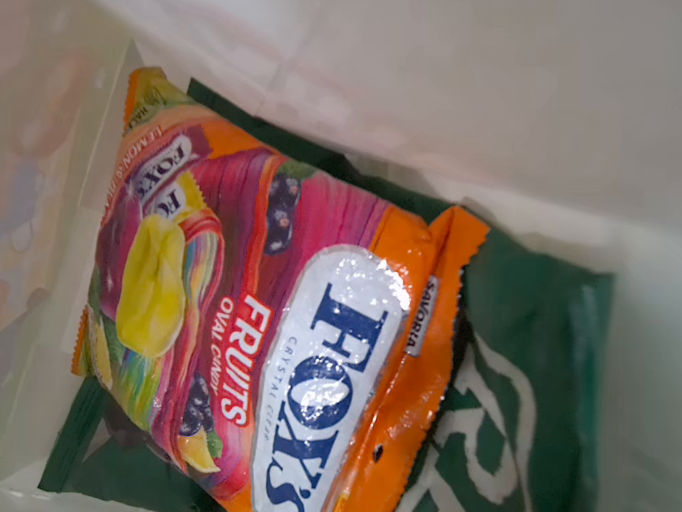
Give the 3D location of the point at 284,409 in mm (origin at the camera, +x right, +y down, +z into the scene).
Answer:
(-17, 46, 145)

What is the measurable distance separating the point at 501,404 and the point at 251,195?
9.6 centimetres

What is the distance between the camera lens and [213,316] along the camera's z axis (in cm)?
15.7

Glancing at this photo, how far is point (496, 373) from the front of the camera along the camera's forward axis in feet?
0.35

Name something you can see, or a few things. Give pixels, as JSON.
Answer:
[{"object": "green crisp packet", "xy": [523, 342]}]

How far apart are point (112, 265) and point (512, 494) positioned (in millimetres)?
157

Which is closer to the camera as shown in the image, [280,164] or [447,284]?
[447,284]

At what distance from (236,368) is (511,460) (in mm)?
92

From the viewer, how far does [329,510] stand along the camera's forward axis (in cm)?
14.1

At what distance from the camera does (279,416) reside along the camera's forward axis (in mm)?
146

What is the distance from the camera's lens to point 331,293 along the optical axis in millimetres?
136

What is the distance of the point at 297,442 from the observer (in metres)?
0.14

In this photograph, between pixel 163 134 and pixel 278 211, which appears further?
pixel 163 134

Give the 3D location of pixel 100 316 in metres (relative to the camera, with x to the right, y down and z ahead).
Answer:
(-0.093, 0.023, 0.189)

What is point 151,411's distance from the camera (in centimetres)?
18.3

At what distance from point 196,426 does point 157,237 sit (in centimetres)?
6.5

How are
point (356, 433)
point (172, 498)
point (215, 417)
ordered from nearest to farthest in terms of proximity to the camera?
point (356, 433), point (215, 417), point (172, 498)

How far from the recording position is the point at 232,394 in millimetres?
157
